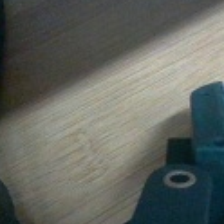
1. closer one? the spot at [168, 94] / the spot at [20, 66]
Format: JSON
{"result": "spot at [168, 94]"}
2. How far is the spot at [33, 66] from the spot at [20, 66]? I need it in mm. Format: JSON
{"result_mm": 5}
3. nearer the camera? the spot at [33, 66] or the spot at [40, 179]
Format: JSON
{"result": "spot at [40, 179]"}
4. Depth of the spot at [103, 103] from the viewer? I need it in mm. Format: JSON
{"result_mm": 132}
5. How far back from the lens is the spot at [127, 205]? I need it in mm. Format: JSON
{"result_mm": 113}
